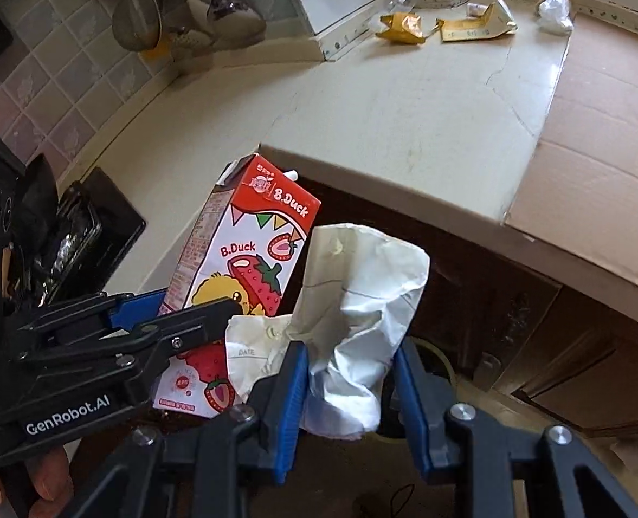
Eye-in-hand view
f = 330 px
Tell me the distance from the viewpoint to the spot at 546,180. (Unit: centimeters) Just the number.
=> 20.1
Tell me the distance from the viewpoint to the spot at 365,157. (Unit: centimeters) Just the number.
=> 28.9
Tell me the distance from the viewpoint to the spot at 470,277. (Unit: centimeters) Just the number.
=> 31.3
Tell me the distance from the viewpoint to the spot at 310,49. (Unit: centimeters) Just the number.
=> 42.6
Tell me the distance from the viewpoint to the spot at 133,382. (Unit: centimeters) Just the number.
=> 8.9
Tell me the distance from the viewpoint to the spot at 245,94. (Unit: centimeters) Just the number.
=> 46.4
